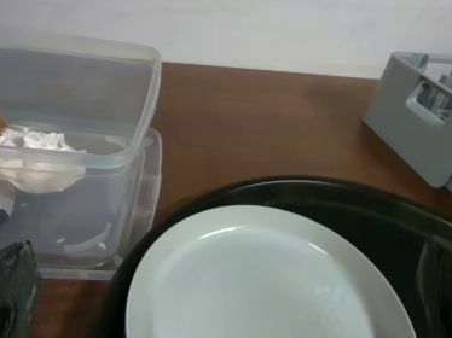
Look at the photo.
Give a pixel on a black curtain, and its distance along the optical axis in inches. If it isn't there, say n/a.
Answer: n/a
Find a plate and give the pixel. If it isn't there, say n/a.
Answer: 266,278
